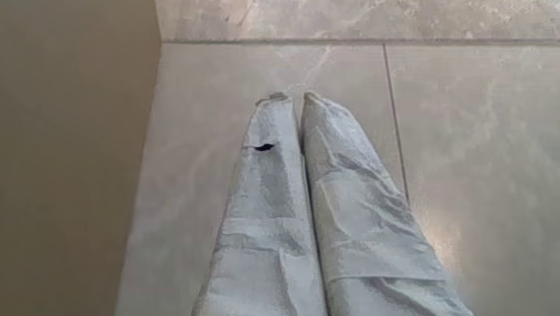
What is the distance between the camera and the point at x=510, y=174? 966 millimetres
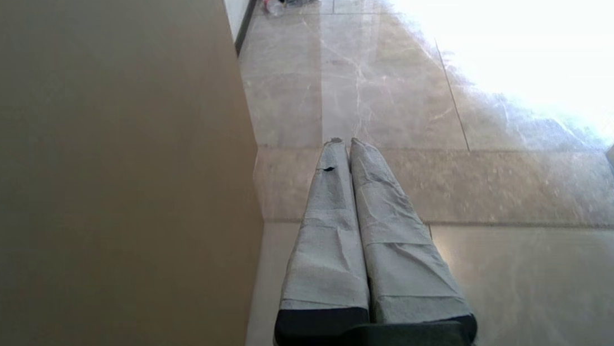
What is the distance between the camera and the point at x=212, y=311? 534 millimetres
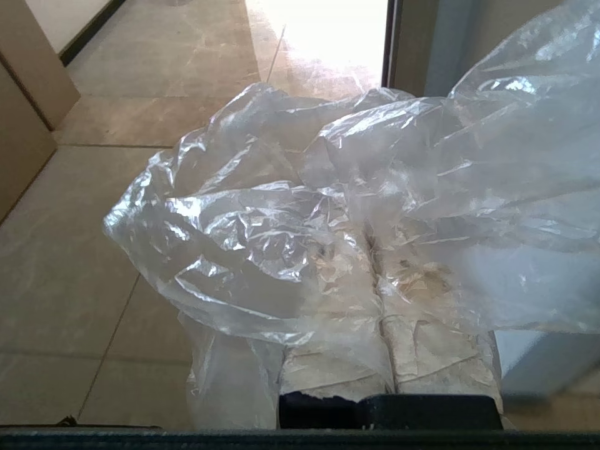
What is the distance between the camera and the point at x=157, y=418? 708 millimetres
